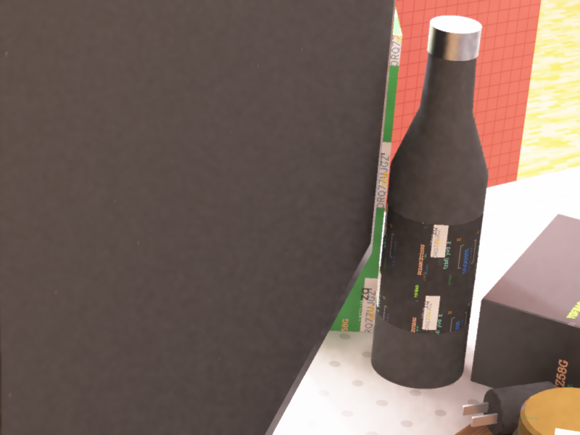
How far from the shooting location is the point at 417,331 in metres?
1.03

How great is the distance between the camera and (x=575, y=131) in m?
3.18

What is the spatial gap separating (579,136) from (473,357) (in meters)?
2.17

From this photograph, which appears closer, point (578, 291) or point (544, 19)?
point (578, 291)

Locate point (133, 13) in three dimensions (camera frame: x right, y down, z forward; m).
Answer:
(-0.050, -0.065, 0.534)

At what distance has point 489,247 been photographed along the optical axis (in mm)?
1231

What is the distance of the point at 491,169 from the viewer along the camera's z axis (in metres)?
1.70

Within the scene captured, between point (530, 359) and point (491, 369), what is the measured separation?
0.093 feet

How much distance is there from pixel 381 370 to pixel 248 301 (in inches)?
12.43

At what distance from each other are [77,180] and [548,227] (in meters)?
0.66

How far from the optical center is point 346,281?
980 mm

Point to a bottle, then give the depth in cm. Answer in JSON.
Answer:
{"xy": [433, 221], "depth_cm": 99.5}

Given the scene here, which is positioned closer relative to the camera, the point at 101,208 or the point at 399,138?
the point at 101,208

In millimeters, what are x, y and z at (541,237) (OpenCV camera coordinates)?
(168, 13, 1113)

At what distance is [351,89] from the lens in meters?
0.90

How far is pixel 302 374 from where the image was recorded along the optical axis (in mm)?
907

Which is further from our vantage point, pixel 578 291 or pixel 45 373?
pixel 578 291

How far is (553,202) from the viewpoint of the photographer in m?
1.31
